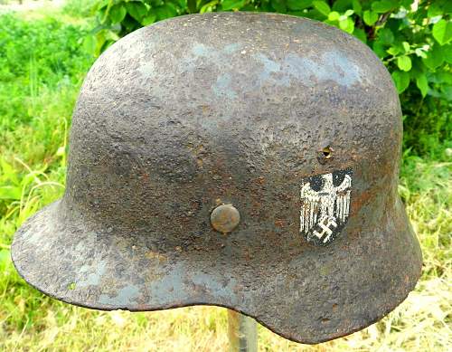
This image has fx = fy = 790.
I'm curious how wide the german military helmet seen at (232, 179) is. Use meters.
roughly 0.207 metres
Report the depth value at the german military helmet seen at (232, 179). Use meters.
0.535 metres or so.
